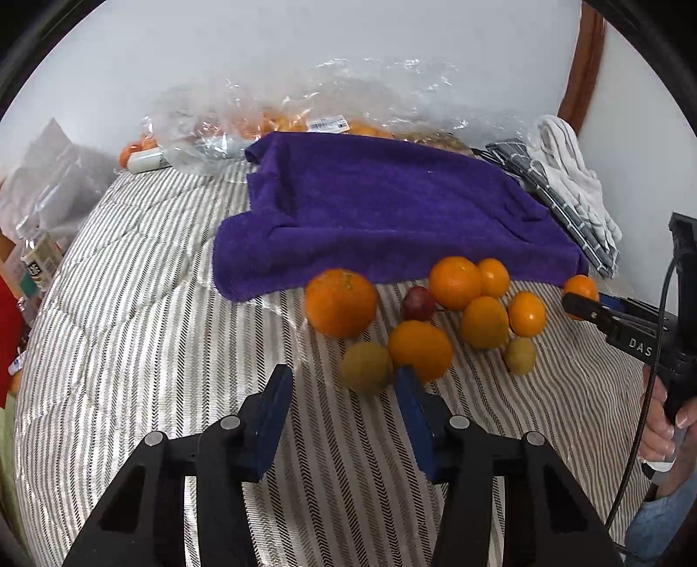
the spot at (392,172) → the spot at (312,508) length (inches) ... 13.0
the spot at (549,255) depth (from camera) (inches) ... 7.9
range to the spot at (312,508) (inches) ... 3.7
